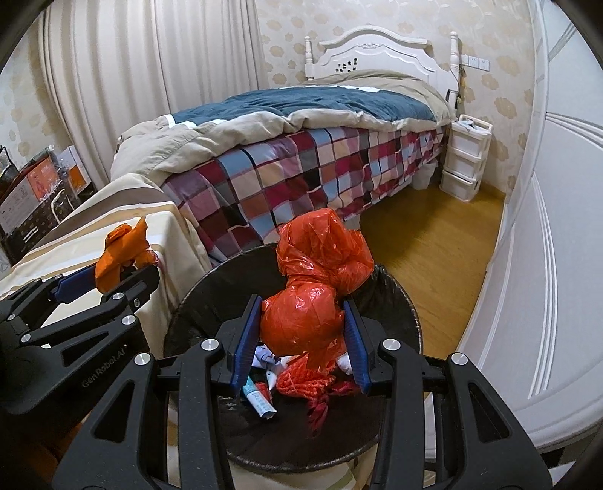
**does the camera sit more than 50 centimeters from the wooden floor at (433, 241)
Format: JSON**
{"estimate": true}

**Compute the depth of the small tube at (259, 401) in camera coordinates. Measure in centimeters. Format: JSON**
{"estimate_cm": 22.4}

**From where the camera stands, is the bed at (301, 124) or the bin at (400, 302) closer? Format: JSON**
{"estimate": "bin"}

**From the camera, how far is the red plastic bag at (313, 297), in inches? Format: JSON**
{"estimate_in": 3.8}

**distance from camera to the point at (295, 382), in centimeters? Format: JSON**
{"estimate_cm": 23.8}

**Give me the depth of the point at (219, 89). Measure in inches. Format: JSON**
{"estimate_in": 68.1}

